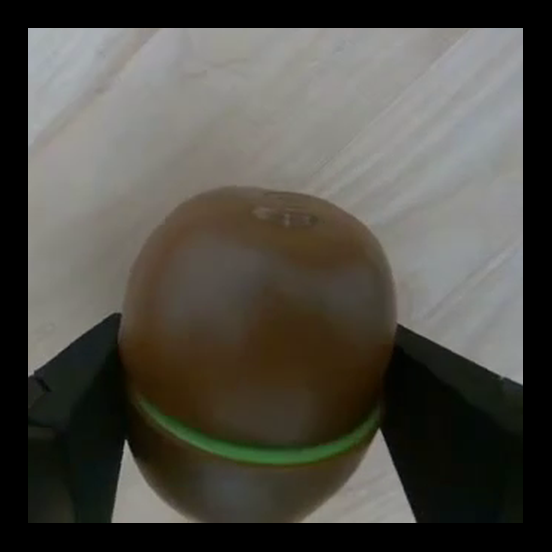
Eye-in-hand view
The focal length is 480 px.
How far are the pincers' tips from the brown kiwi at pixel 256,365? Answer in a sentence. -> The gap between the jaw tips and the brown kiwi at pixel 256,365 is about 3.4 centimetres.
